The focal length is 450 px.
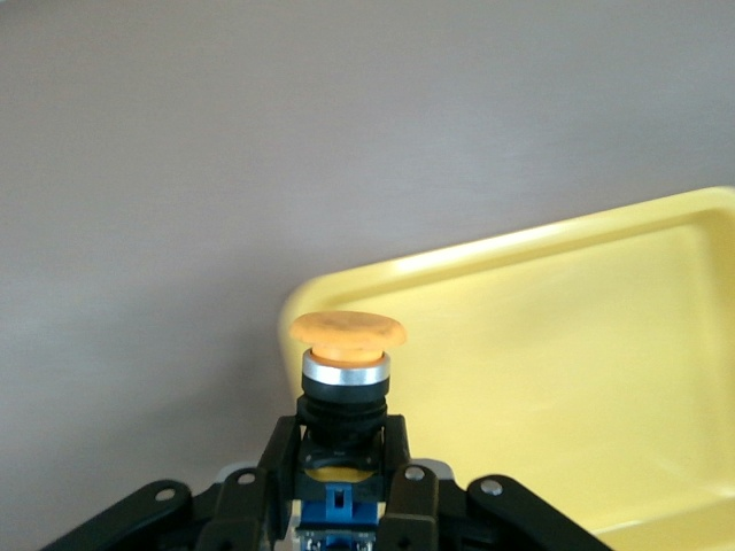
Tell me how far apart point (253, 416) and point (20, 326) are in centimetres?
17.6

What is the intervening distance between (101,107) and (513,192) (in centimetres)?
29.5

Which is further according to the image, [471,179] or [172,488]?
[471,179]

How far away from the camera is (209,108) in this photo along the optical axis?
30.8 cm

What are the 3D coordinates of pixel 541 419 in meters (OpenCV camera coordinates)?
(0.128, 0.106, 0.329)

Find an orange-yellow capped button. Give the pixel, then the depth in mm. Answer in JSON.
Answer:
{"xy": [345, 333], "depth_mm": 139}

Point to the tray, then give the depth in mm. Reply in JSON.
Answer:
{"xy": [573, 344], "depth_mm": 326}

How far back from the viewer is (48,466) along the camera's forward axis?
31.8 centimetres

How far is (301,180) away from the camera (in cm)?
31.3

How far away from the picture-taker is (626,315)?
327 mm

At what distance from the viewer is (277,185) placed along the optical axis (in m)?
0.312

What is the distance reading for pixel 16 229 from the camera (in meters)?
0.308

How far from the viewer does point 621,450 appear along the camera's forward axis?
1.095ft

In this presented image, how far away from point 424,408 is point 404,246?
0.391 feet

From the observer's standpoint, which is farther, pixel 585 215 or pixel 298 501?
pixel 585 215

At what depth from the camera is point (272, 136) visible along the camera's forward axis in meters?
0.310

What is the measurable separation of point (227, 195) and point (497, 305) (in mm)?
208

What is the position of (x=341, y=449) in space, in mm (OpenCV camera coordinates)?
(-9, 52, 135)

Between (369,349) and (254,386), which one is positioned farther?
(254,386)
